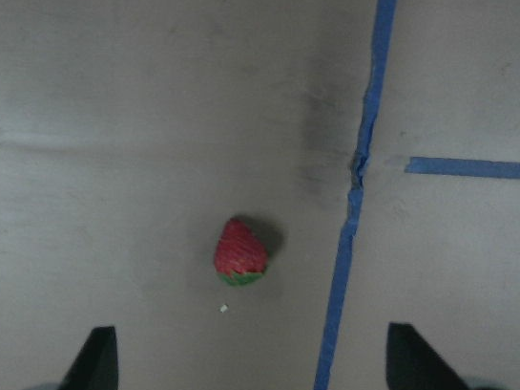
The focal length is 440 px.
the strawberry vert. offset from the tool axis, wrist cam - Up: 10 millimetres
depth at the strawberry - 227 millimetres
